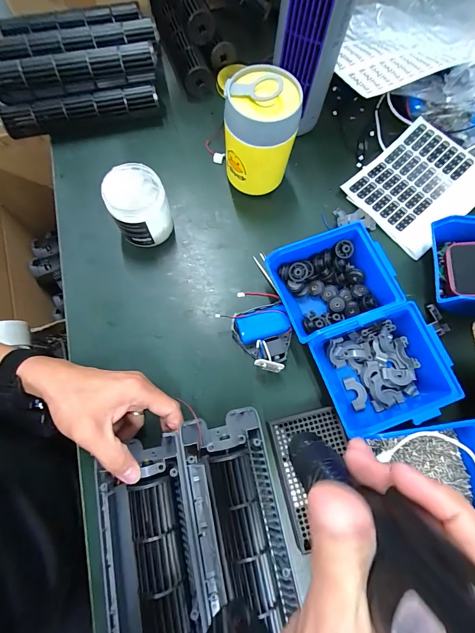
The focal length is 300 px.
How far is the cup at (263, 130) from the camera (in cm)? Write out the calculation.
Opposite edges: (262, 64), (262, 195)
True size ≈ 17.6 cm
Size in pixels = 195 − 64 = 131 px
Distance from the camera = focal length × true size / size in pixels = 300 × 17.6 / 131 = 40.3 cm
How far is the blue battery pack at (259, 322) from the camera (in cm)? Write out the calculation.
Opposite edges: (236, 332), (288, 317)
True size ≈ 7.0 cm
Size in pixels = √((288 − 236)² + (332 − 317)²) = 54 px
Distance from the camera = focal length × true size / size in pixels = 300 × 7.0 / 54 = 38.9 cm
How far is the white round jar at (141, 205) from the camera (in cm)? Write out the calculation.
Opposite edges: (120, 164), (157, 245)
True size ≈ 11.9 cm
Size in pixels = √((157 − 120)² + (245 − 164)²) = 89 px
Distance from the camera = focal length × true size / size in pixels = 300 × 11.9 / 89 = 40.1 cm
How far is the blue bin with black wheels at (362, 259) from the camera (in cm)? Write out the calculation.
Opposite edges: (281, 301), (386, 256)
True size ≈ 14.4 cm
Size in pixels = √((386 − 281)² + (301 − 256)²) = 114 px
Distance from the camera = focal length × true size / size in pixels = 300 × 14.4 / 114 = 37.9 cm
